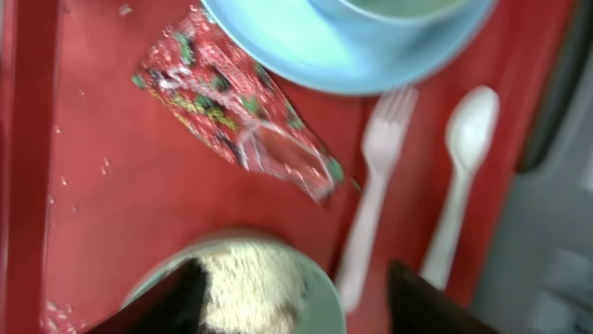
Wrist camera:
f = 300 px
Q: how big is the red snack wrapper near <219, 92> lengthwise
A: 131 millimetres
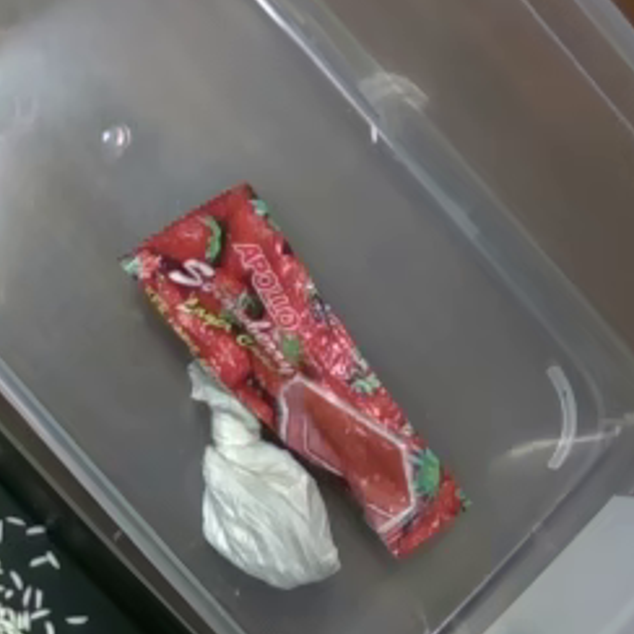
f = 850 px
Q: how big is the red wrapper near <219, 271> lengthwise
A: 134 millimetres
